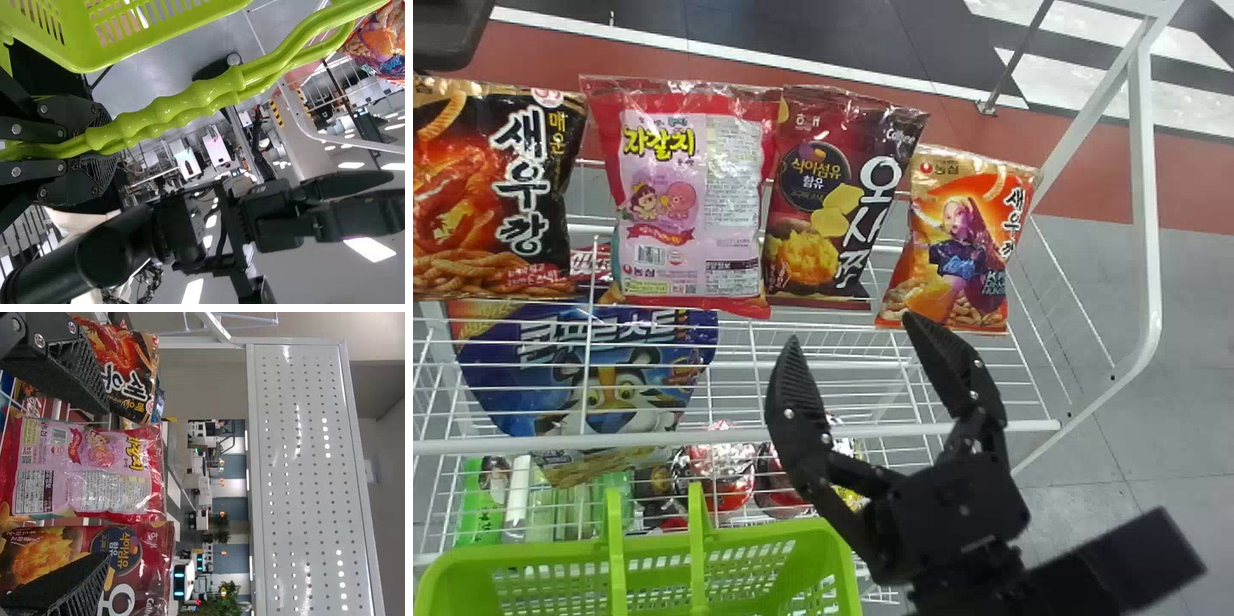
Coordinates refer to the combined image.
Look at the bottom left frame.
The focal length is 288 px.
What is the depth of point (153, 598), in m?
0.409
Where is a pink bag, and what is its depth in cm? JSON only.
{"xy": [88, 468], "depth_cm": 39.7}
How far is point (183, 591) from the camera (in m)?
4.066
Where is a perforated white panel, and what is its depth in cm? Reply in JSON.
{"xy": [306, 498], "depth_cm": 46.2}
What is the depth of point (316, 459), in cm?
47.5
